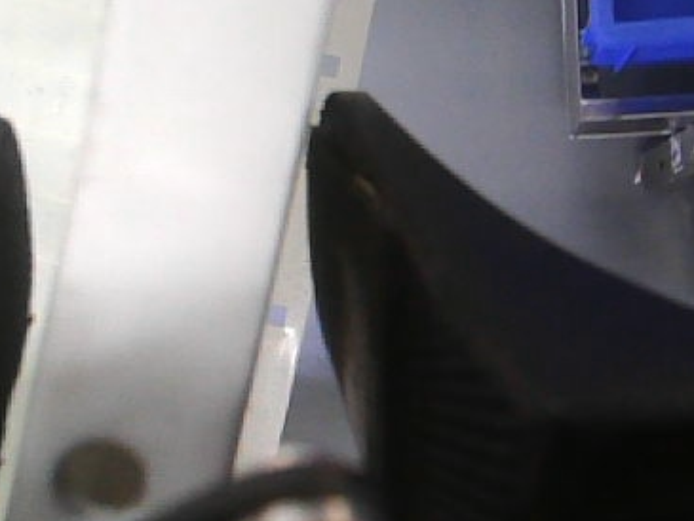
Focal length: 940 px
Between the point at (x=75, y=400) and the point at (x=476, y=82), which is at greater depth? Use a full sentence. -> Between the point at (x=476, y=82) and the point at (x=75, y=400), the one that lies farther from the camera is the point at (x=476, y=82).
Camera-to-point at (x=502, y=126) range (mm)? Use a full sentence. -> From the viewpoint of this photo, the point at (x=502, y=126) is 1098mm away.
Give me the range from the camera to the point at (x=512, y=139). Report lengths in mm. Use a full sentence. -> The distance between the lens and the point at (x=512, y=139) is 1095mm.
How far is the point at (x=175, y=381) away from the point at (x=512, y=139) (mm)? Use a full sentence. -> Taking depth into account, the point at (x=175, y=381) and the point at (x=512, y=139) are 1029mm apart.
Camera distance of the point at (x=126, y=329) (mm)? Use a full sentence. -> The camera is separated from the point at (x=126, y=329) by 101mm.
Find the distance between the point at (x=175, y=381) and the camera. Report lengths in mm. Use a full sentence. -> The camera sees the point at (x=175, y=381) at a depth of 100mm.
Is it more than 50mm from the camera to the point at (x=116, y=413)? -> Yes.
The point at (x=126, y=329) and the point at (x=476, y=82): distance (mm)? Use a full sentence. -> The distance from the point at (x=126, y=329) to the point at (x=476, y=82) is 1035mm.
